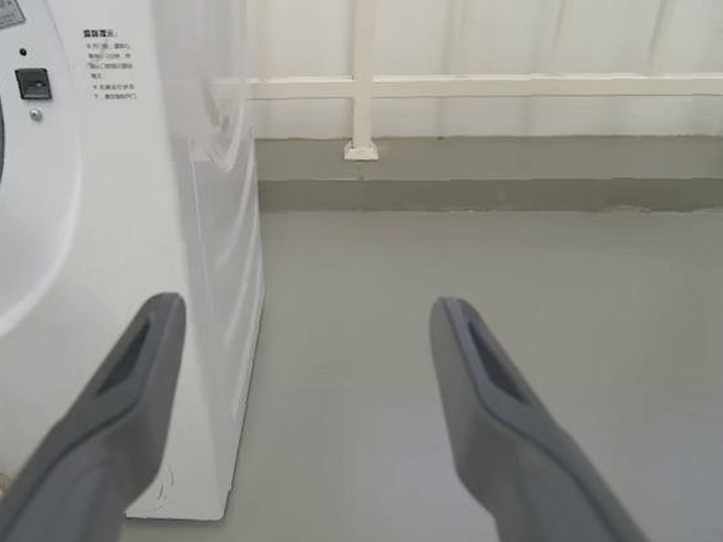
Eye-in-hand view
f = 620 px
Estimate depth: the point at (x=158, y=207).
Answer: 42.8 cm.
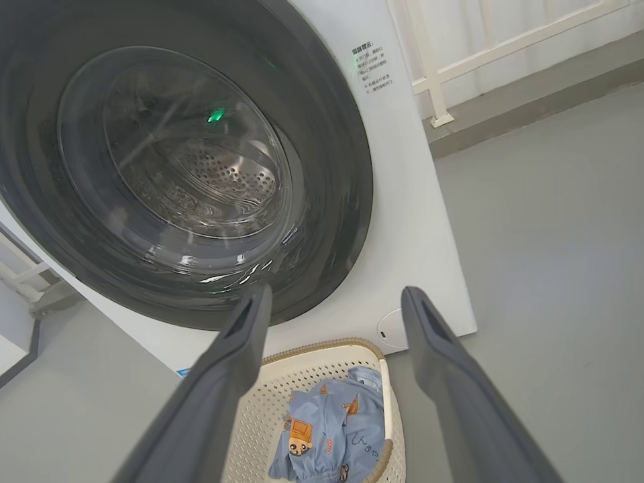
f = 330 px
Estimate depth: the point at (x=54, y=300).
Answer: 146.9 cm.
